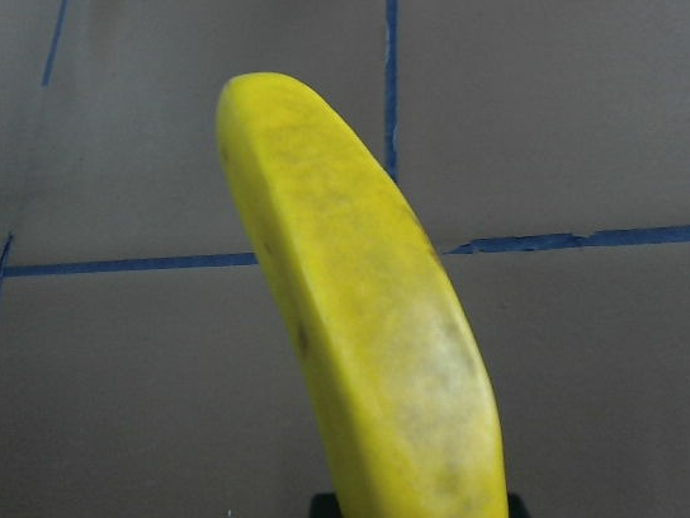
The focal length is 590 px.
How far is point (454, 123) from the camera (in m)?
0.436
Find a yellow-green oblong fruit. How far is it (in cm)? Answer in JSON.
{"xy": [400, 387], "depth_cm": 11.5}
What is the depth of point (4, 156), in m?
0.622
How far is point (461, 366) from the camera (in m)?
0.121
